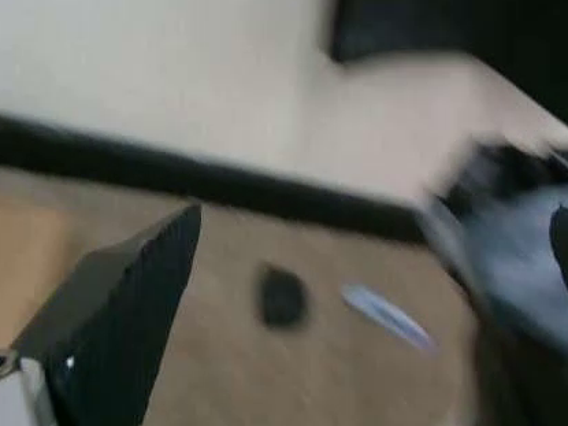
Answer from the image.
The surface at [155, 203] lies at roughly 49.6 cm from the camera.
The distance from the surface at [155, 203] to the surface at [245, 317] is 13.3 cm.
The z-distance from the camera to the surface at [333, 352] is 48.1 cm.
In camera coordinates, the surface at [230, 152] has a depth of 47.1 cm.
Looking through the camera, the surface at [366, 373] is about 47.6 cm away.
